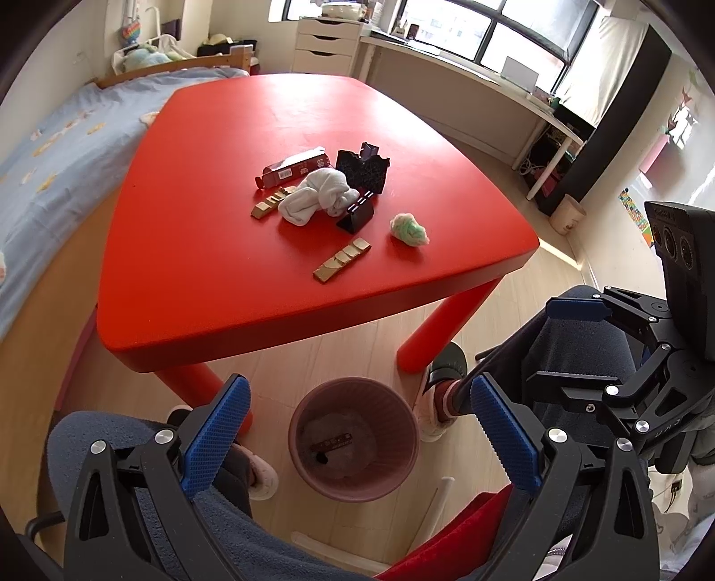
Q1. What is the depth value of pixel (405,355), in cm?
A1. 66.5

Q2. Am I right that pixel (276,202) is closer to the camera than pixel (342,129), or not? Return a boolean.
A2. true

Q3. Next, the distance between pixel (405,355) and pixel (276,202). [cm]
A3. 52.0

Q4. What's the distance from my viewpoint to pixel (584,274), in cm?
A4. 123.3

